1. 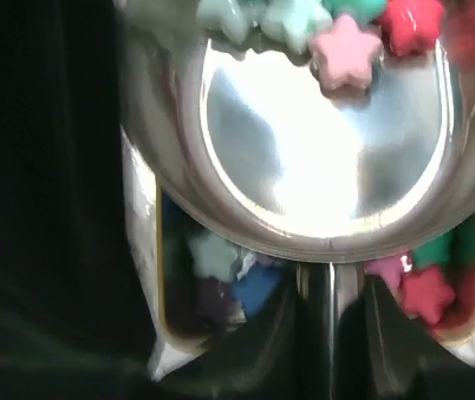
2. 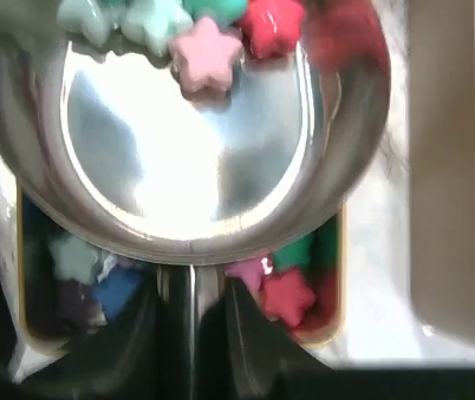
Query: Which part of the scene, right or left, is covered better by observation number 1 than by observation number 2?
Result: left
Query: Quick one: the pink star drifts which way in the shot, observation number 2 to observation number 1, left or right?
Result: right
